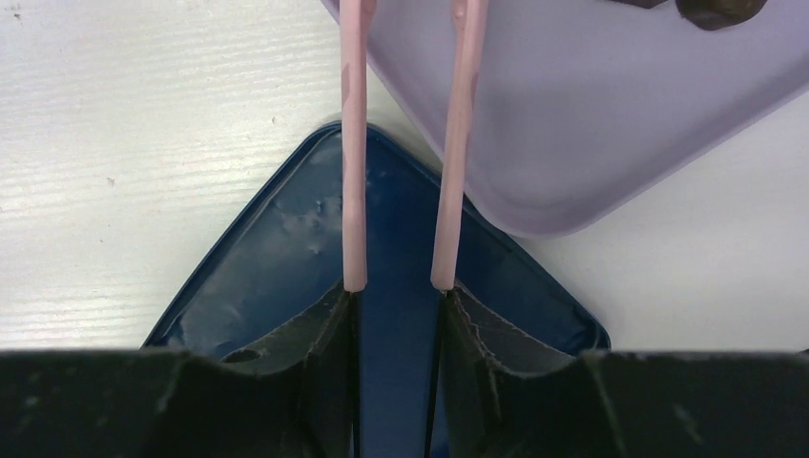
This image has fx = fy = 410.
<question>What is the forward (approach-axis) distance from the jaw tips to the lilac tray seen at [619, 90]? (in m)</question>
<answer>The lilac tray seen at [619, 90]: 0.062 m.</answer>
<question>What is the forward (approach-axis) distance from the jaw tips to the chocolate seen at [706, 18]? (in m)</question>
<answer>The chocolate seen at [706, 18]: 0.066 m.</answer>
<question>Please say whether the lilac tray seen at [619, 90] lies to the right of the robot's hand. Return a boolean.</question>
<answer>True</answer>
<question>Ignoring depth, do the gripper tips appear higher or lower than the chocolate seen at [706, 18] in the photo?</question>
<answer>The gripper tips are lower in the photo.</answer>
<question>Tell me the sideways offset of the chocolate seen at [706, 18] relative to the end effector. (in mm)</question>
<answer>Looks like 107 mm to the right.</answer>
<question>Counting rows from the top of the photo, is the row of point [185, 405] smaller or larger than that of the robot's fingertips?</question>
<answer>The row number is larger for point [185, 405].</answer>
